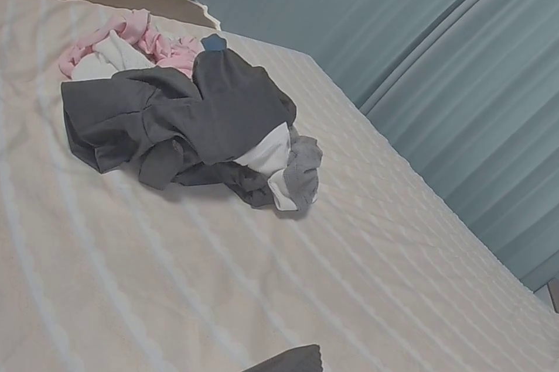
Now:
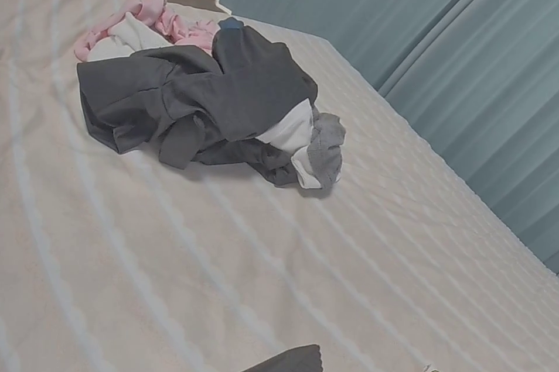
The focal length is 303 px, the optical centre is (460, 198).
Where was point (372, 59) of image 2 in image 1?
[356, 75]
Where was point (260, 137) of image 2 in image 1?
[237, 160]
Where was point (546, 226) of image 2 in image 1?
[525, 243]
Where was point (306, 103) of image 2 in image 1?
[283, 127]
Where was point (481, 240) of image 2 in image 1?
[457, 260]
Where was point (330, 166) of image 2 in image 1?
[306, 189]
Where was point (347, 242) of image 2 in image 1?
[322, 264]
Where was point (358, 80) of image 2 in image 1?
[340, 97]
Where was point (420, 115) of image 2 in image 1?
[402, 131]
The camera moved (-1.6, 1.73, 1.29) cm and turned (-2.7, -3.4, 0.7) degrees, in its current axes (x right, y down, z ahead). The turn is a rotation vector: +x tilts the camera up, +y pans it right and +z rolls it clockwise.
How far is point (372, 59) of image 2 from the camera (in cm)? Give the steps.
Match in image 1: (356, 75)
Lens distortion: too large to triangulate
Estimated depth ≈ 141.8 cm
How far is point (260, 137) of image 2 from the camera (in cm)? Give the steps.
Match in image 1: (237, 160)
Lens distortion: too large to triangulate
Estimated depth ≈ 38.1 cm
